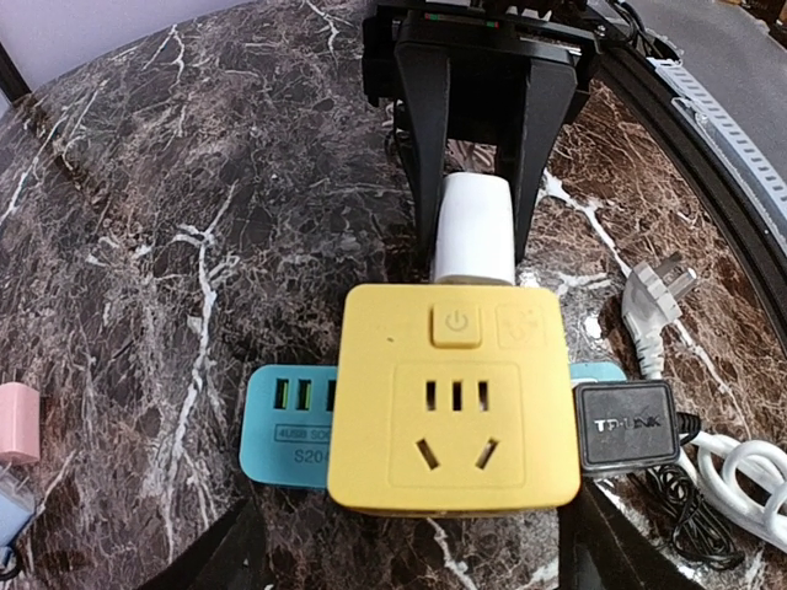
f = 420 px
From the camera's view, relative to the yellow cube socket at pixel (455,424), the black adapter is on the right.
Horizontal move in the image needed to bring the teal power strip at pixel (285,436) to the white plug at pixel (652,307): right.
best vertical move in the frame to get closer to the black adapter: up
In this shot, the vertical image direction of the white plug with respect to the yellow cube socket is up.
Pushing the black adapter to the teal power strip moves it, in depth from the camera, farther
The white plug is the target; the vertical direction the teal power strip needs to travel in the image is up.
